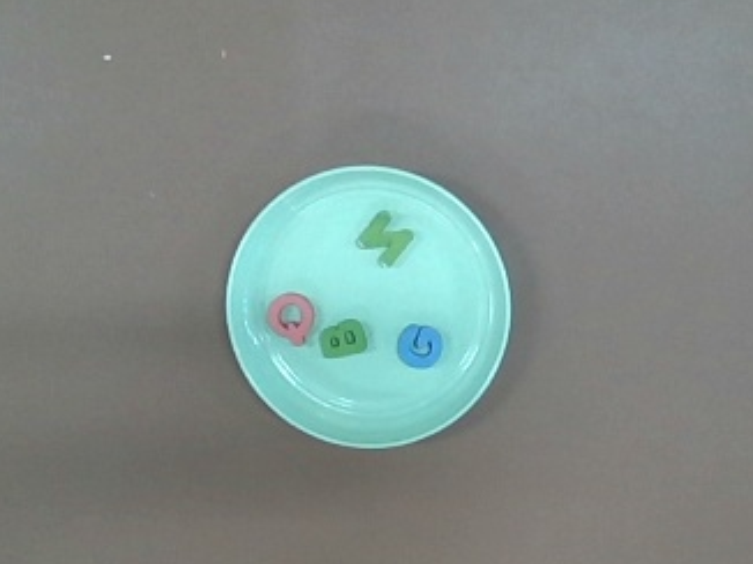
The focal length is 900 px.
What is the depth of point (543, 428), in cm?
66.0
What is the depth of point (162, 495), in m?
0.68
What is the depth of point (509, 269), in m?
0.64
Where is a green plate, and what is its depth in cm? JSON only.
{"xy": [370, 290], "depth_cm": 64.1}
